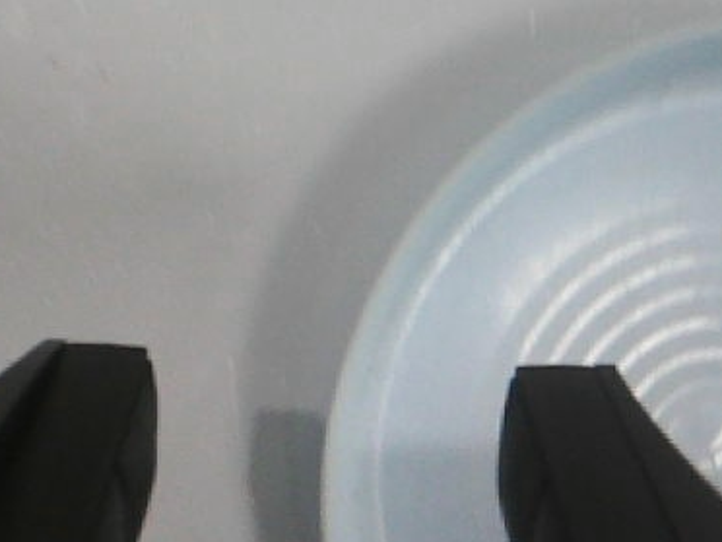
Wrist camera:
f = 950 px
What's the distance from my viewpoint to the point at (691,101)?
20.3 centimetres
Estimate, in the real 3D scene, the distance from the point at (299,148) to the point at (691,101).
8.5 centimetres
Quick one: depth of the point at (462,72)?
19.3 centimetres
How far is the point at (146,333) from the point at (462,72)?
8.3 centimetres
